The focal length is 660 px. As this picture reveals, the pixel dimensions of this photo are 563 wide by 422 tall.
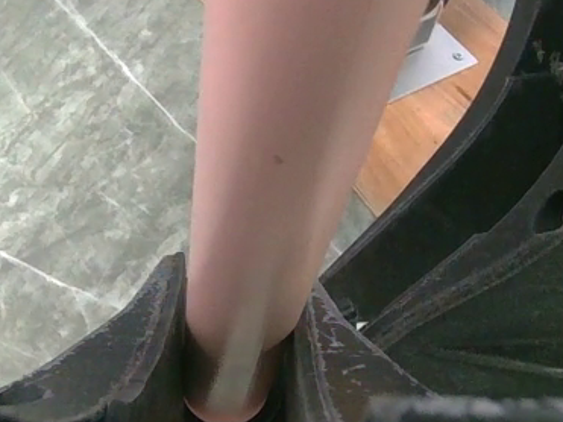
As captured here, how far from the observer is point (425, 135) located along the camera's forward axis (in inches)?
18.68

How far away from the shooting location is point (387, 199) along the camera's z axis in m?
0.44

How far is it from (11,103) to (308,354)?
415mm

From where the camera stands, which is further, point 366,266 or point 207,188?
point 366,266

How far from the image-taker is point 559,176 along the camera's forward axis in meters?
0.13

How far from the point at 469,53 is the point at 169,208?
0.28 meters

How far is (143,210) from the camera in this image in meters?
0.42

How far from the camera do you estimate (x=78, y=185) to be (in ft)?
1.39

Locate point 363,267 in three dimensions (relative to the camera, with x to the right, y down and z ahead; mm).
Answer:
(22, 15, 174)

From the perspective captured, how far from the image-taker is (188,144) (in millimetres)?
454

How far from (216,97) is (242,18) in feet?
0.03

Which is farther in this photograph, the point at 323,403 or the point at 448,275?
the point at 448,275

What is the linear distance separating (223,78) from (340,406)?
3.8 centimetres

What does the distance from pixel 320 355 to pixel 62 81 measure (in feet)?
1.40

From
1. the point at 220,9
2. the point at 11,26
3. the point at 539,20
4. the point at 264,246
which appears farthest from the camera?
the point at 11,26

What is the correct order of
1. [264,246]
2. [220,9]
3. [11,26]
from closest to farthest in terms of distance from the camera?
[220,9] → [264,246] → [11,26]

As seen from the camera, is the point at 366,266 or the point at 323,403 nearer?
the point at 323,403

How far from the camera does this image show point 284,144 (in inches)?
2.55

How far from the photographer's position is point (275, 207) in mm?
73

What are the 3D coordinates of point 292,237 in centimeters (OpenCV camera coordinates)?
(0.1, 0.3, 7.9)

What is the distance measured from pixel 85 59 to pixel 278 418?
0.41 m

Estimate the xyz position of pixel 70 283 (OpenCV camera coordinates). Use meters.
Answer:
(-0.124, 0.042, 0.385)

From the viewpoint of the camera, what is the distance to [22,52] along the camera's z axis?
0.48m
